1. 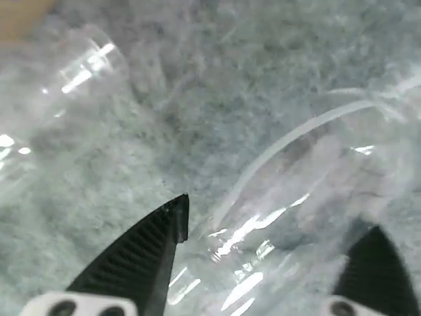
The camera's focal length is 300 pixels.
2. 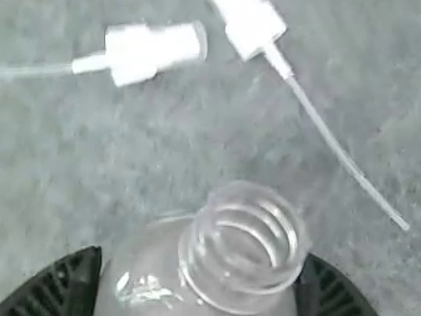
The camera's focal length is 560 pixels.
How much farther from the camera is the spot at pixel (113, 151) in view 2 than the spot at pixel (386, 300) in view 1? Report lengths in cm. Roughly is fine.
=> 18 centimeters.
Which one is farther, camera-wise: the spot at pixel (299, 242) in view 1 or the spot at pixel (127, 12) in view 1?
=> The spot at pixel (299, 242) in view 1.
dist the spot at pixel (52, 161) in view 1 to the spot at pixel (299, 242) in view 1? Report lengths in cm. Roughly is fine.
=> About 12 centimeters.
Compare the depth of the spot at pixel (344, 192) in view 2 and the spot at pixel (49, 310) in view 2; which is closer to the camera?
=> The spot at pixel (49, 310) in view 2.
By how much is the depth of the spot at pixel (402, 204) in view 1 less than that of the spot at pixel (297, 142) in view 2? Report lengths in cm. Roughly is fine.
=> 16 centimeters.
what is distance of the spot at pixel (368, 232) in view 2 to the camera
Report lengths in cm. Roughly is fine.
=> About 29 centimeters.
